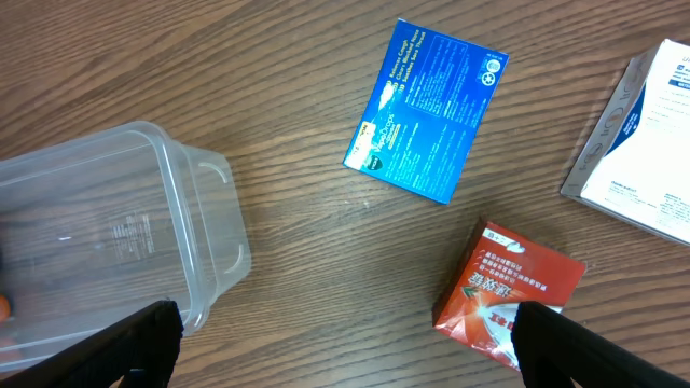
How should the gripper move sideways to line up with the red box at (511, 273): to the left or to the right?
right

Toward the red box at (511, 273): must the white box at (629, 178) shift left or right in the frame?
left

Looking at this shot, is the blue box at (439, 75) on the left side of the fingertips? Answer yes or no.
no

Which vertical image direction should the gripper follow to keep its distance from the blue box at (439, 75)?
down

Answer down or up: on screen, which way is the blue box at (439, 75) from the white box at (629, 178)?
up

